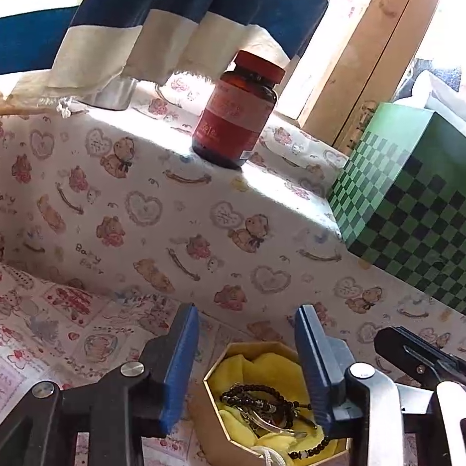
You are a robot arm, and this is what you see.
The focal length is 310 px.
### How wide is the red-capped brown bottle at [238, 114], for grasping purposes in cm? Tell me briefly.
It's about 5.4 centimetres across.

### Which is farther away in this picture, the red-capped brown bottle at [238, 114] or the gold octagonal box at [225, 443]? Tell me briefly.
Probably the red-capped brown bottle.

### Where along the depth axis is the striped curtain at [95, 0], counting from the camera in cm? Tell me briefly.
I'd estimate 13.2 centimetres.

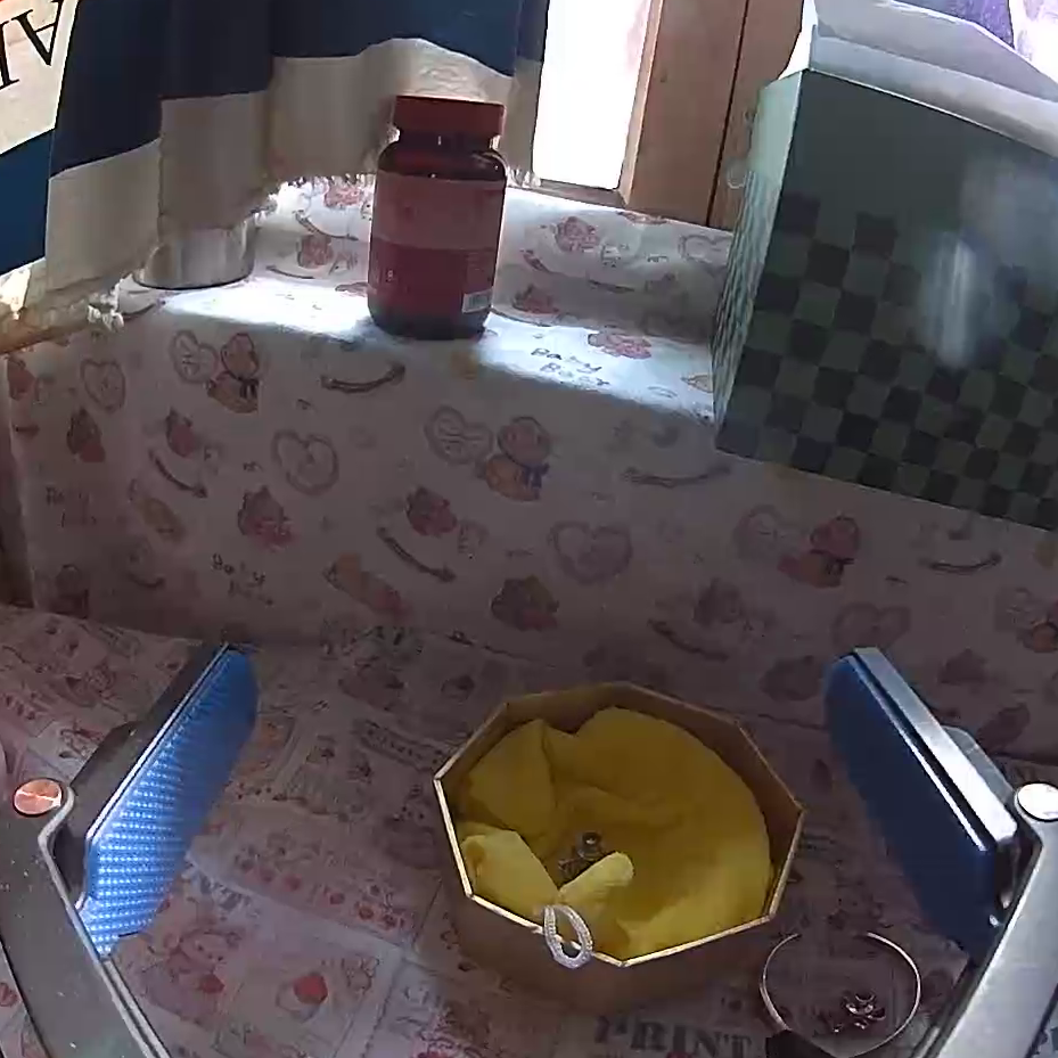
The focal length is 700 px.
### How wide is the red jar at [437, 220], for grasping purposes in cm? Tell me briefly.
It's about 5.5 centimetres across.

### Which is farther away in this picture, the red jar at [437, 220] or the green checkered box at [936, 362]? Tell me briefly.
Probably the red jar.

